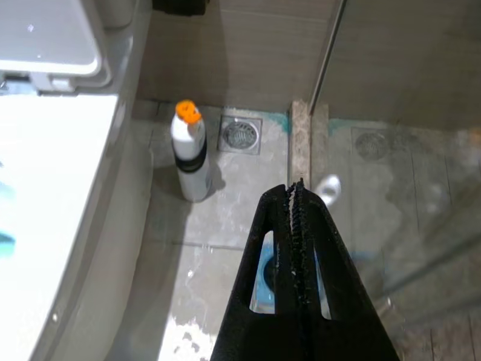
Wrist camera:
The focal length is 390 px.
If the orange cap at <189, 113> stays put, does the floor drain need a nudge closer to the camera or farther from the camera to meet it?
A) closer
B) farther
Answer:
A
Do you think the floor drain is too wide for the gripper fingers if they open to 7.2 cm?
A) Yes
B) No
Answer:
A
